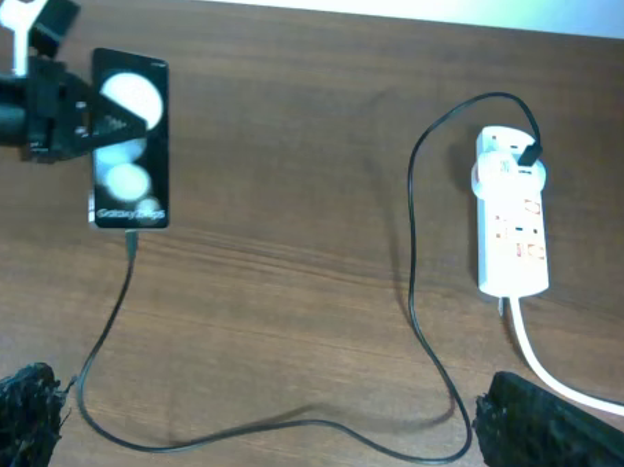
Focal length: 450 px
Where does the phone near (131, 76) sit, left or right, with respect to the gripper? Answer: My answer: left.
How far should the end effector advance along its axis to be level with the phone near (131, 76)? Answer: Around 355 mm to go.
